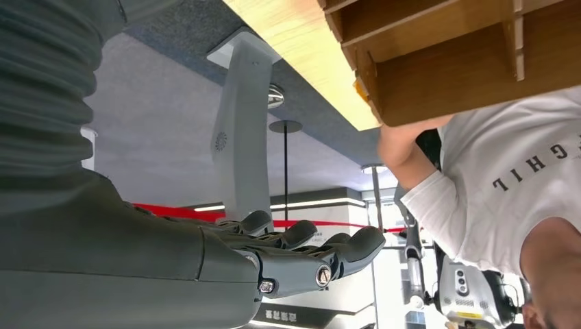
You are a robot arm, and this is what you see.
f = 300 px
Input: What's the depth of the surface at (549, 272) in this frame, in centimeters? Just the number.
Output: 53.1
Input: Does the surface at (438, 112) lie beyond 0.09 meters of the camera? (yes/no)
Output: yes
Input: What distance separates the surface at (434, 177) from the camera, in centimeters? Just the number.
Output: 68.9
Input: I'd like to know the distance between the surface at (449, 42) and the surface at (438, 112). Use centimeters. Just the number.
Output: 6.0
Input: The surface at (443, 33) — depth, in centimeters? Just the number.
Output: 22.8
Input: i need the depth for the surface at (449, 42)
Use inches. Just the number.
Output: 9.1
